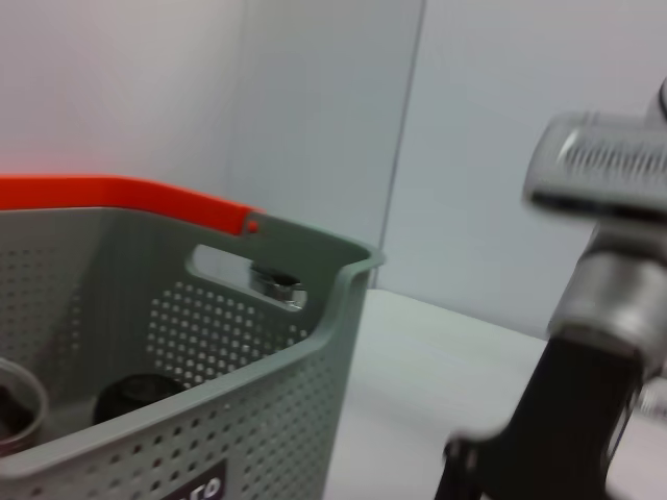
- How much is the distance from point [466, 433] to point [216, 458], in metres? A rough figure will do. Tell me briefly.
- The distance is about 0.36 metres.
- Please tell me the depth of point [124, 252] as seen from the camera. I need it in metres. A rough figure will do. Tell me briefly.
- The camera is 0.50 metres from point [124, 252].
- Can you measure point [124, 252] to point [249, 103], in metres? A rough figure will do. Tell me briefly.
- I get 0.21 metres.
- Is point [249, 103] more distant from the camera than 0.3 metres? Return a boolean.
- True
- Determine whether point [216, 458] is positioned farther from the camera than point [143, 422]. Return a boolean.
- True
